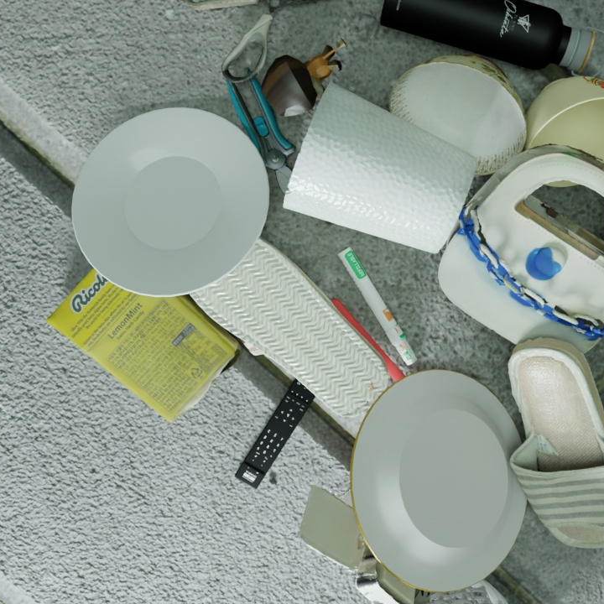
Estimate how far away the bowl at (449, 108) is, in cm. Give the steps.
Endpoints: (409, 69), (521, 151)
Physical span ≈ 13.9 cm
Apparent span = √((521 − 409)² + (151 − 69)²) = 139 px
Focal length ≈ 770 px
Depth = focal length × physical span ÷ apparent span = 770 × 13.9 ÷ 139 = 77.0 cm
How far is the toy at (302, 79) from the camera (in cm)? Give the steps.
Endpoints: (262, 88), (341, 67)
Physical span ≈ 8.4 cm
Apparent span = √((341 − 262)² + (88 − 67)²) = 82 px
Depth = focal length × physical span ÷ apparent span = 770 × 8.4 ÷ 82 = 78.9 cm
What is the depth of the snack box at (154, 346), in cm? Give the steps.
Endpoints: (78, 283), (208, 389)
Physical span ≈ 18.4 cm
Apparent span = √((208 − 78)² + (389 − 283)²) = 168 px
Depth = focal length × physical span ÷ apparent span = 770 × 18.4 ÷ 168 = 84.3 cm
